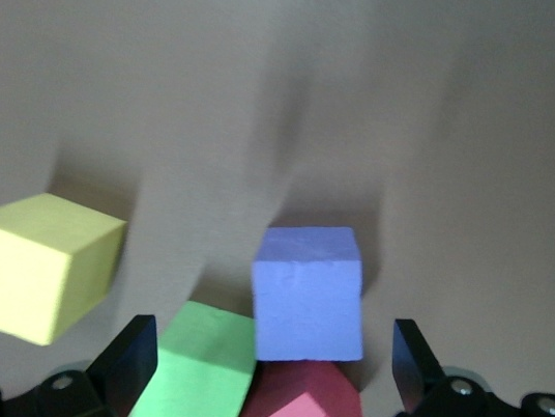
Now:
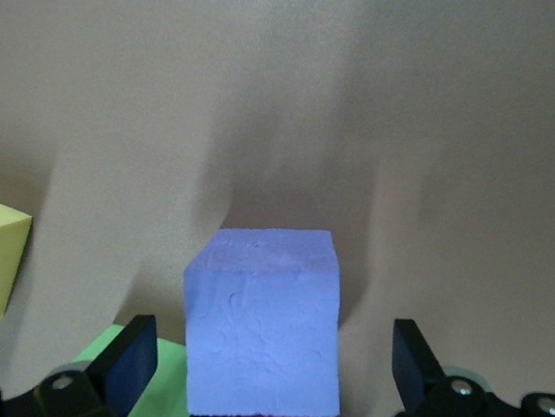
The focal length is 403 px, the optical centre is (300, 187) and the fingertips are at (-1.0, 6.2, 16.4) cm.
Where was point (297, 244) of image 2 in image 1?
[329, 239]
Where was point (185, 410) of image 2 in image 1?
[253, 357]
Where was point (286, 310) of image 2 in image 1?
[323, 287]
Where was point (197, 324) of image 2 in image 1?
[262, 298]
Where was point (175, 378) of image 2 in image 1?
[241, 337]
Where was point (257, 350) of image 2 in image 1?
[304, 315]
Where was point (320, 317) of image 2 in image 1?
[347, 292]
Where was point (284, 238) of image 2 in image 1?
[318, 234]
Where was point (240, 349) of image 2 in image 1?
[292, 314]
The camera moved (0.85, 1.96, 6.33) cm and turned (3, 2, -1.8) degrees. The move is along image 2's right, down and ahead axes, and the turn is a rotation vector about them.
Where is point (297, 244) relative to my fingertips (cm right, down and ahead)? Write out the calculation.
Same point in image 1: (329, 239)
Lens distortion: small
Corrected for the turn = (329, 239) rotated by (-3, -2, 1.8) degrees = (313, 261)
Disparity in y = 261 − 244 = 17 px
Pixels from centre = 261 − 187 = 74 px
Depth = (focal length × move down − pixels from centre × move ahead) ÷ disparity = (403 × 1.96 − 74 × 6.33) ÷ 17 = (789.88 − 468.42) ÷ 17 = 321.46 ÷ 17 = 18.9 cm
Right of the camera = (x − centre x) × depth ÷ focal length = (297 − 300) × 18.9 ÷ 403 = -0.1 cm
Down from the camera = (y − centre y) × depth ÷ focal length = (244 − 187) × 18.9 ÷ 403 = 2.7 cm
From the fingertips = (right, down, depth) − fingertips = (-0.1, 2.7, 18.9) − (-1.0, 6.2, 16.4) = (0.9, -3.5, 2.5) cm
Is that point where the fingertips would close? no
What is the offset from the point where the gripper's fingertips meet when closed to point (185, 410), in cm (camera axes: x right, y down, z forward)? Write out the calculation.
Same point in image 1: (253, 357)
Lens distortion: small
Corrected for the turn = (253, 357) rotated by (-3, -2, 1.8) degrees = (232, 382)
Disparity in x = 232 − 185 = 47 px
Pixels from centre = 232 − 300 = -68 px
Depth = (focal length × move right − pixels from centre × move ahead) ÷ disparity = (403 × 0.85 − (-68) × 6.33) ÷ 47 = (342.55 − (-430.44)) ÷ 47 = 772.99 ÷ 47 = 16.4 cm
Right of the camera = (x − centre x) × depth ÷ focal length = (185 − 300) × 16.4 ÷ 403 = -4.7 cm
Down from the camera = (y − centre y) × depth ÷ focal length = (410 − 187) × 16.4 ÷ 403 = 9.1 cm
From the fingertips = (right, down, depth) − fingertips = (-4.7, 9.1, 16.4) − (-1.0, 6.2, 16.4) = (-3.7, 2.9, 0.0) cm
Is that point where the fingertips would close? no
